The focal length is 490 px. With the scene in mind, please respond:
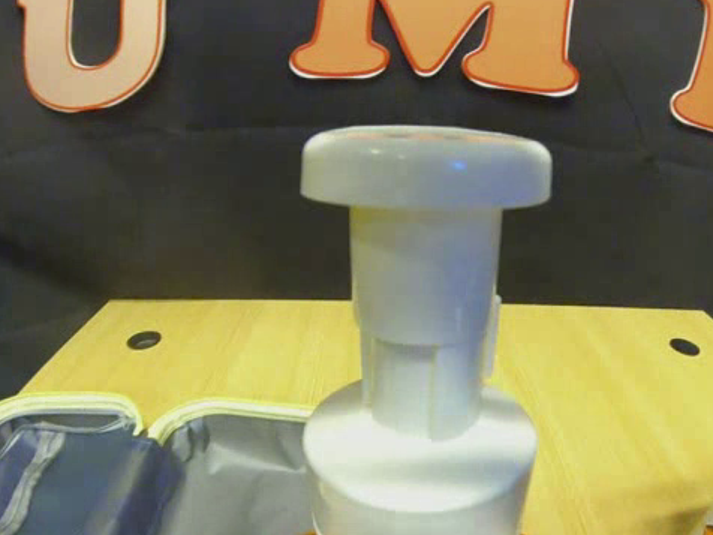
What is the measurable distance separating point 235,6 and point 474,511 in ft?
2.169

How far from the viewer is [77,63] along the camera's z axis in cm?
55.7

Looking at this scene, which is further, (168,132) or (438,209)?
(168,132)

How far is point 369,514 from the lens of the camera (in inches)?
3.01

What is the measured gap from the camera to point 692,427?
45.7 cm

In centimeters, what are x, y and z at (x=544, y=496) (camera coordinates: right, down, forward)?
(17.7, 24.5, 38.2)

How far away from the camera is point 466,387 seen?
0.081m

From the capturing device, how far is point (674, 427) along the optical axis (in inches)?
18.16

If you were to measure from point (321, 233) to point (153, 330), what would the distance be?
0.334m

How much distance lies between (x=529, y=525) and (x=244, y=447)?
0.963 feet

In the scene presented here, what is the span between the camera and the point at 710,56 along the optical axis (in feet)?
1.685

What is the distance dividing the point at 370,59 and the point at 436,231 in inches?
22.90

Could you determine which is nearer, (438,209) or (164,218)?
(438,209)

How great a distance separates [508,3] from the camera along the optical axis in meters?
0.510

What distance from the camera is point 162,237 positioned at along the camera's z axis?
75.0 centimetres

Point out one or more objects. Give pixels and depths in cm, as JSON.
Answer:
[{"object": "white pump bottle", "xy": [420, 451], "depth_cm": 8.1}, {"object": "small yellow suitcase", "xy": [38, 496], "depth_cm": 35.4}]

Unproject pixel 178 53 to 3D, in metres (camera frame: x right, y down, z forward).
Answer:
(-0.248, -0.340, 0.569)

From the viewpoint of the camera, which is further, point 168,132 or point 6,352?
point 6,352
